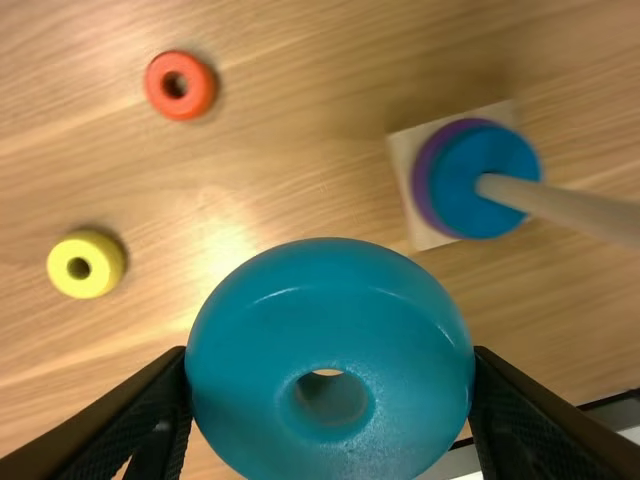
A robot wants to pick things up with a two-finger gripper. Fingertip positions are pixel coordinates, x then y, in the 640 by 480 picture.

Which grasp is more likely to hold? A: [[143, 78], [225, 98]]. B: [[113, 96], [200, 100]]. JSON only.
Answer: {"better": "A", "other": "finger_hits_object"}

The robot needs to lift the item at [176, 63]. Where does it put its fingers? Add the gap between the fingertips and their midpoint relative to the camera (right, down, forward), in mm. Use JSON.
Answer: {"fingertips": [[170, 134], [200, 43]], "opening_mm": 63, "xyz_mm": [-93, -99, 260]}

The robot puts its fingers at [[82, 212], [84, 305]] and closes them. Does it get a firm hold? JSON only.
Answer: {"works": true}

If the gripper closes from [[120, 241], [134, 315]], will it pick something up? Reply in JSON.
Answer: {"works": false, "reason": "slips"}

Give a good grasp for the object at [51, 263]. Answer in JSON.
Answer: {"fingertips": [[66, 221], [120, 300]]}

